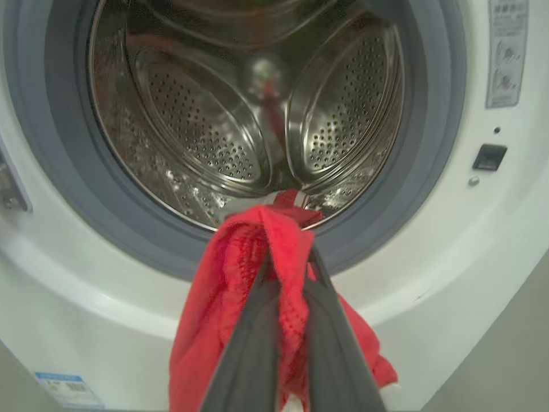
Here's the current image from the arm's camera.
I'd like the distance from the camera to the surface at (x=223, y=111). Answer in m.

0.569 meters.

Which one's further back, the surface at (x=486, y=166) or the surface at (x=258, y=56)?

The surface at (x=258, y=56).

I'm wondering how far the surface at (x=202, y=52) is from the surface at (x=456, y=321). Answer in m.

0.576 meters.

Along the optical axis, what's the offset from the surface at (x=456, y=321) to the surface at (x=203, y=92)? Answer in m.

0.251 meters.

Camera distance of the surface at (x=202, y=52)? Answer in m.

0.517 meters.

